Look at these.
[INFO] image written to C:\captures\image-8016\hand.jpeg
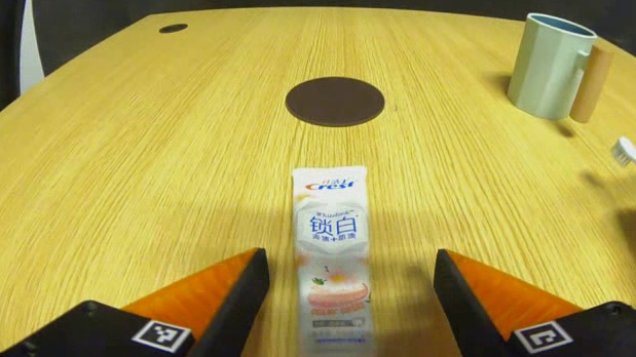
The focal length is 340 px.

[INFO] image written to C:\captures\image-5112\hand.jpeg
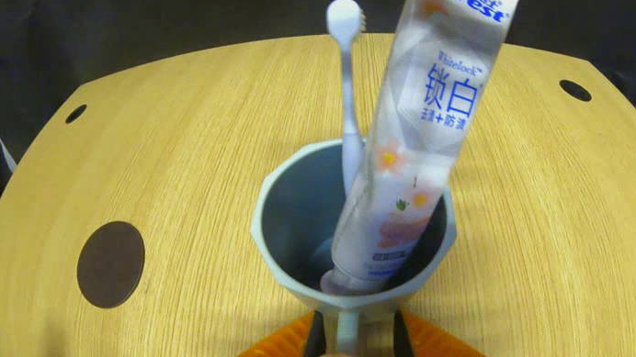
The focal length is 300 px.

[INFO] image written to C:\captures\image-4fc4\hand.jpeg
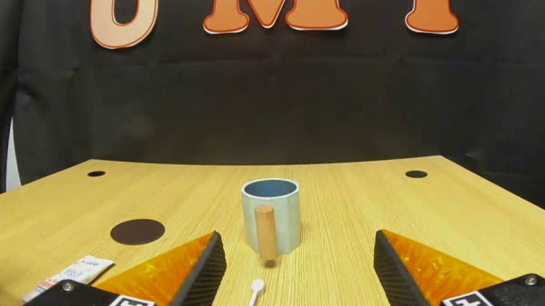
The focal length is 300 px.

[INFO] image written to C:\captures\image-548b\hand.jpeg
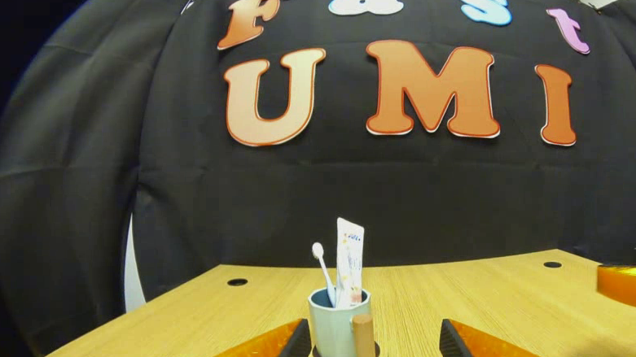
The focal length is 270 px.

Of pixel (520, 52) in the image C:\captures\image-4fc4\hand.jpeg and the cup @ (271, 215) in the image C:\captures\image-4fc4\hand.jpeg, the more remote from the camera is pixel (520, 52) in the image C:\captures\image-4fc4\hand.jpeg.
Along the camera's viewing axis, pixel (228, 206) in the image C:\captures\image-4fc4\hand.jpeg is 525 mm out.
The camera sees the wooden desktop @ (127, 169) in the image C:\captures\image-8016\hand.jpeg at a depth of 242 mm.
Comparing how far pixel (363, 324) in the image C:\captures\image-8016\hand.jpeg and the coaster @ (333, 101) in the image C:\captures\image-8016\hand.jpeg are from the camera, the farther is the coaster @ (333, 101) in the image C:\captures\image-8016\hand.jpeg.
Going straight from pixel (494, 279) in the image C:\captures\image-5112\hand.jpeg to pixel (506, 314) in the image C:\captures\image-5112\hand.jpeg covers 31 mm.
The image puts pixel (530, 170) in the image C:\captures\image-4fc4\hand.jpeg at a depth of 676 mm.
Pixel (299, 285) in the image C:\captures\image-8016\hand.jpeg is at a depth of 172 mm.
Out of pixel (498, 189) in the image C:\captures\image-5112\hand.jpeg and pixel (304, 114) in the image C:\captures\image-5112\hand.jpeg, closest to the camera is pixel (498, 189) in the image C:\captures\image-5112\hand.jpeg.
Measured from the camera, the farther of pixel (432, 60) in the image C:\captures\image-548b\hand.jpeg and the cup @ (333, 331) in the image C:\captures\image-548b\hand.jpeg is pixel (432, 60) in the image C:\captures\image-548b\hand.jpeg.
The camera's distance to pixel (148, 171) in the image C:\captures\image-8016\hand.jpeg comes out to 241 mm.
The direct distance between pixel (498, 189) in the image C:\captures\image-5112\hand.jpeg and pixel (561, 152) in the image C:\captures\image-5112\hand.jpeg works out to 110 mm.
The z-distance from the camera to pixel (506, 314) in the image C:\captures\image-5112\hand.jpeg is 147 mm.
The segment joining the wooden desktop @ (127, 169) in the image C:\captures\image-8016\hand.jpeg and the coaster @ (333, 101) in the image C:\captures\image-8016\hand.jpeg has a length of 210 mm.
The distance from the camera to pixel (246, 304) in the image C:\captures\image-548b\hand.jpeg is 477 mm.
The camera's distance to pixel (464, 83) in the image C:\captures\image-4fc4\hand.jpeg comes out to 621 mm.
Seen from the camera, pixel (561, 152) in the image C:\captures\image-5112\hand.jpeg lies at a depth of 226 mm.
